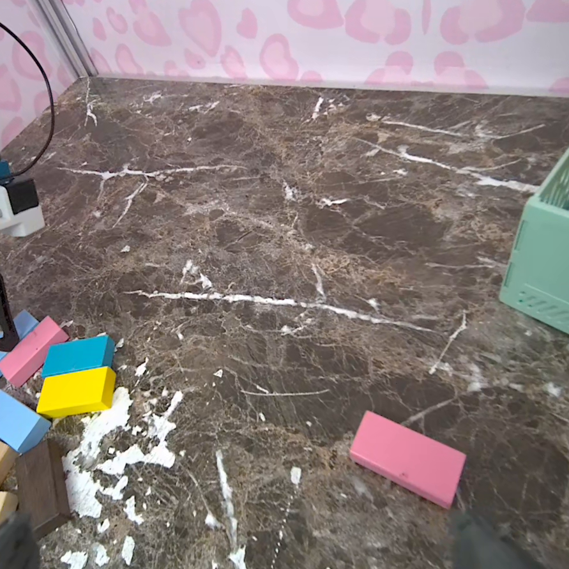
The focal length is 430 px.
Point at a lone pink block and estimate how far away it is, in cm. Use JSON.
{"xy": [405, 460], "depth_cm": 25.6}
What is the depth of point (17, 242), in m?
0.53
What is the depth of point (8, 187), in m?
0.37
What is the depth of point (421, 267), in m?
0.35
